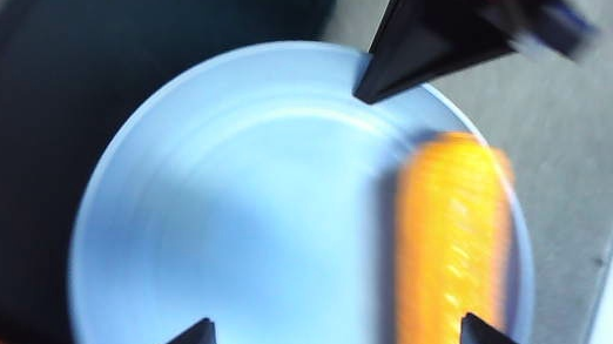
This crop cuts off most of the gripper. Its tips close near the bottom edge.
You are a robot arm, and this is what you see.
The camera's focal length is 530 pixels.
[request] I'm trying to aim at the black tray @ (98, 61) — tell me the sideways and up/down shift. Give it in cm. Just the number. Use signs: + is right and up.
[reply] [-13.5, +4.0]
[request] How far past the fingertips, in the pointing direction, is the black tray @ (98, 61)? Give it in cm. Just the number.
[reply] 20.1
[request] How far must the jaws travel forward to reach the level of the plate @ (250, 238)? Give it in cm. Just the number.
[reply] 11.3
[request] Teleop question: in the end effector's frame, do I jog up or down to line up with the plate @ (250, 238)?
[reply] down
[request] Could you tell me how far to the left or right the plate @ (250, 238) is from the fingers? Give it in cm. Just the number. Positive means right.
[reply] -4.1
